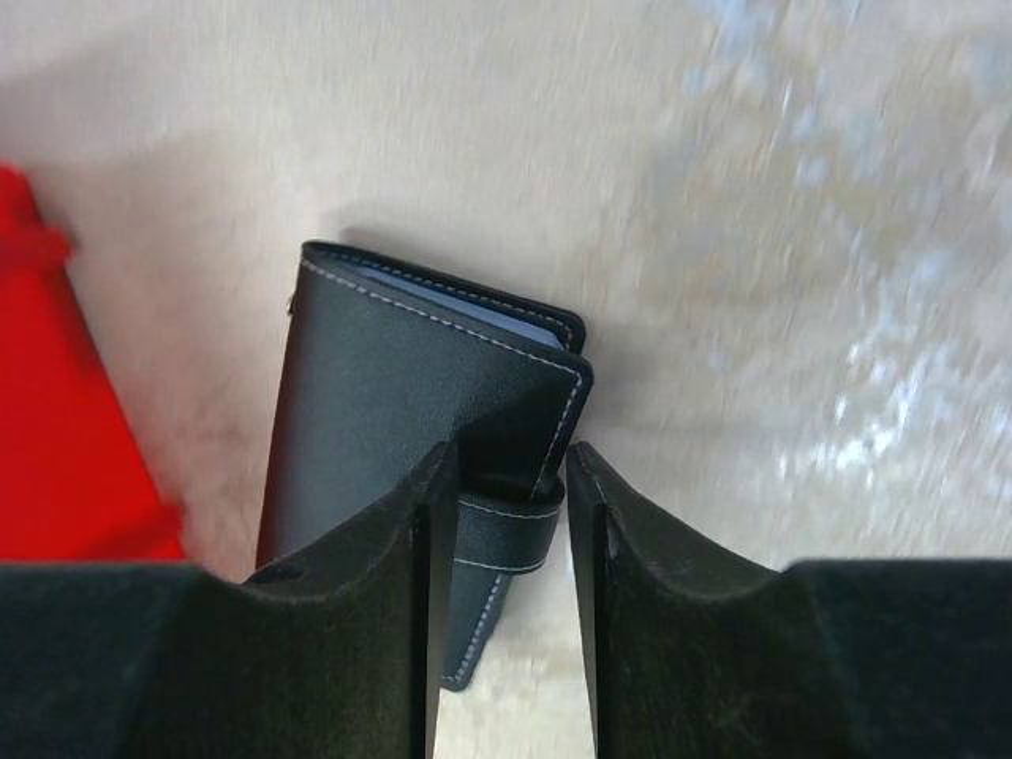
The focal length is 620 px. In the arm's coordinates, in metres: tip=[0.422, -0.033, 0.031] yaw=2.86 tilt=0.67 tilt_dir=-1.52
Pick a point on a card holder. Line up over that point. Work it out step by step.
Card holder: at (378, 396)
Spot straight below the gripper: (511, 453)
Error right in the image ≈ -0.032 m
Error up in the image ≈ 0.014 m
Image right, in the arm's axes = (cos(yaw), sin(yaw)) = (cos(2.86), sin(2.86)) = (-0.961, 0.278)
Image up, in the arm's axes = (-sin(yaw), cos(yaw)) = (-0.278, -0.961)
Move = error right · image right + error up · image up = -0.032 · (-0.961, 0.278) + 0.014 · (-0.278, -0.961) = (0.027, -0.022) m
Target = tip + move = (0.422, -0.033) + (0.027, -0.022) = (0.449, -0.055) m
Distance to move = √(0.027² + (-0.022)²) = 0.035 m
Lined up already (within 0.02 m)? 0.035 ≥ 0.02, so no
